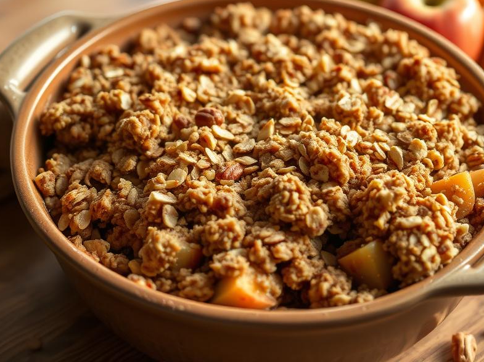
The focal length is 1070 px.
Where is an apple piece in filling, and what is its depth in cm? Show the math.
Position in the image: (243, 292)
Edge pixels: (215, 288), (277, 300)
Apparent size = √((277 − 215)² + (300 − 288)²) = 63 px
True size ≈ 3.0 cm
Distance = focal length × true size / apparent size = 1070 × 3.0 / 63 = 51.0 cm
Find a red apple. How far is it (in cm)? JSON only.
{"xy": [441, 10], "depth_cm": 73.1}
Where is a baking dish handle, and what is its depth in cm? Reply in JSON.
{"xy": [36, 54], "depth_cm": 63.8}
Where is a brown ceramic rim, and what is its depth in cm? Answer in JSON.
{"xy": [234, 313], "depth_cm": 50.1}
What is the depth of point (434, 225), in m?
0.54
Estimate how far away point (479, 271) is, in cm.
51.2
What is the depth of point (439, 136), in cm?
59.3
